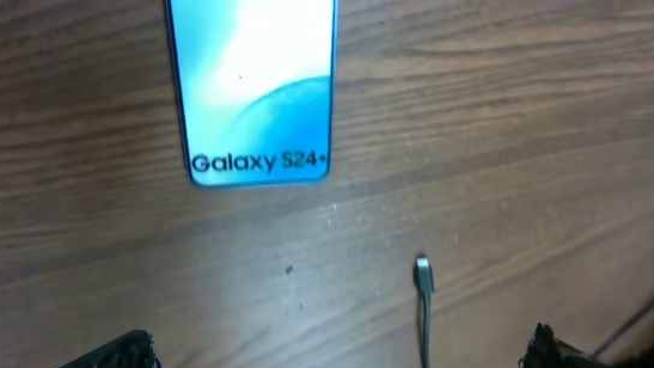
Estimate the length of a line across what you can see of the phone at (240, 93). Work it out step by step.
Physical size ≈ 7.5 cm
Opposite edges: (177, 93), (332, 93)
Size in pixels = 332 - 177 = 155 px
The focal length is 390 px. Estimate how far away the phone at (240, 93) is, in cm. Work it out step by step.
Distance = focal length × physical size / size in pixels = 390 × 7.5 / 155 = 18.9 cm
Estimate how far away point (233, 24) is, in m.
0.17
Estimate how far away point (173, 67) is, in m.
0.18
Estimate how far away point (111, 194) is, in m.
0.20
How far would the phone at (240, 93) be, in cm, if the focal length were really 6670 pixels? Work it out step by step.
Distance = focal length × physical size / size in pixels = 6670 × 7.5 / 155 = 322.7 cm
